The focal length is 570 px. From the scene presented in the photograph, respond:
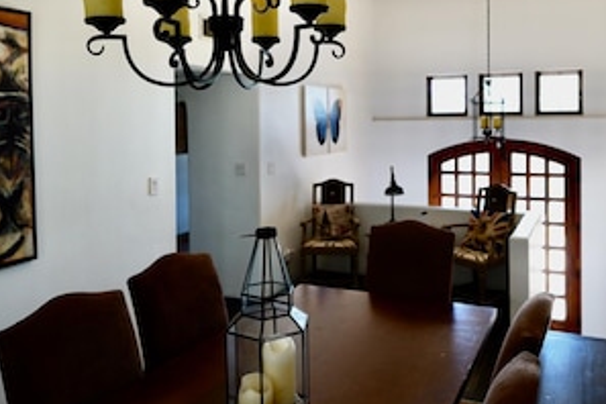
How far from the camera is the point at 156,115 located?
3619 mm

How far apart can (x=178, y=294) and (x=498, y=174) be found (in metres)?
5.33

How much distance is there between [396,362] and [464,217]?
138 inches

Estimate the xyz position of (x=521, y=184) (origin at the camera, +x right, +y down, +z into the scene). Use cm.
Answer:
(268, -22, 670)

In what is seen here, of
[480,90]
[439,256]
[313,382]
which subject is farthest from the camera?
[480,90]

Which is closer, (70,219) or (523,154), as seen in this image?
(70,219)

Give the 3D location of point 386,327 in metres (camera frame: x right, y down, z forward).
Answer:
(0.35, 0.49, 2.33)

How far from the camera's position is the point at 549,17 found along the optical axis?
6.20m

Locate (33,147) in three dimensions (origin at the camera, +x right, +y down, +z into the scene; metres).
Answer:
(-1.27, -0.28, 2.85)

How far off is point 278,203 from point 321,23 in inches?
138

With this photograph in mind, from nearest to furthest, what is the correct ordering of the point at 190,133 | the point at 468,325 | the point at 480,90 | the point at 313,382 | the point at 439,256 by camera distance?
the point at 313,382, the point at 468,325, the point at 439,256, the point at 190,133, the point at 480,90

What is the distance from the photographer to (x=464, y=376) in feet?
6.11

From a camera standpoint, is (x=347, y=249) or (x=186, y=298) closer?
(x=186, y=298)

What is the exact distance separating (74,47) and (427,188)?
502cm

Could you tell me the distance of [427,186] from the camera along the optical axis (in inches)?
281

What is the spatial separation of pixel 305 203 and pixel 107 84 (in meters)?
2.89

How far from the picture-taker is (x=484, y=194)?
18.4 feet

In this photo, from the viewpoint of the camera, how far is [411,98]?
23.4ft

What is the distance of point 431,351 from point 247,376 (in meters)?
0.74

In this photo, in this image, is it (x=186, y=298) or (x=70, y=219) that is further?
(x=70, y=219)

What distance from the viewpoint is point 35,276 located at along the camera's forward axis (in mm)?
2947

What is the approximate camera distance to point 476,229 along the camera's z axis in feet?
16.2

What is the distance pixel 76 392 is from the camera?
6.26ft
